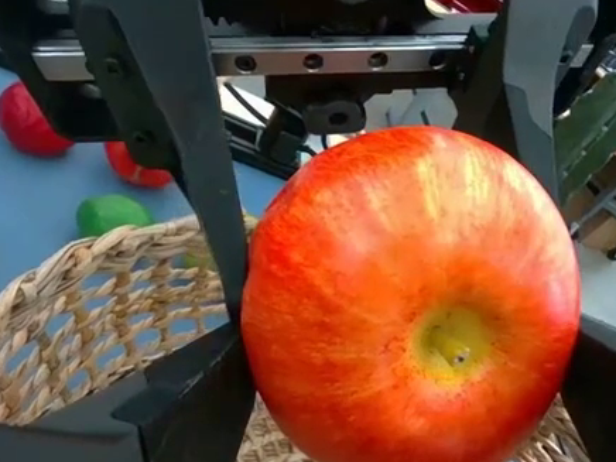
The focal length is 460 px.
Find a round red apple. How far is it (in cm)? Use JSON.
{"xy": [410, 293], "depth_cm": 7.9}
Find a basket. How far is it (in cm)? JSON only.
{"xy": [99, 311], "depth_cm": 23.0}
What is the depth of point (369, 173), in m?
0.080
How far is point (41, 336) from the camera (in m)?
0.199
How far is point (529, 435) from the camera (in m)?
0.090
